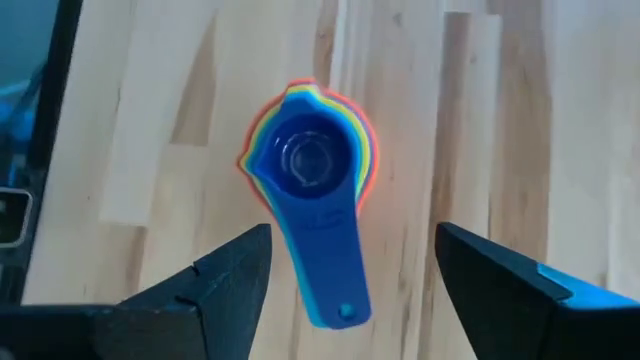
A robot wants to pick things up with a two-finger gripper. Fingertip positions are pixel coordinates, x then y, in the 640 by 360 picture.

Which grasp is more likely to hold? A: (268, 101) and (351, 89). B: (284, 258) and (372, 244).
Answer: B

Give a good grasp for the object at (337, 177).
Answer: [[244, 203], [381, 207]]

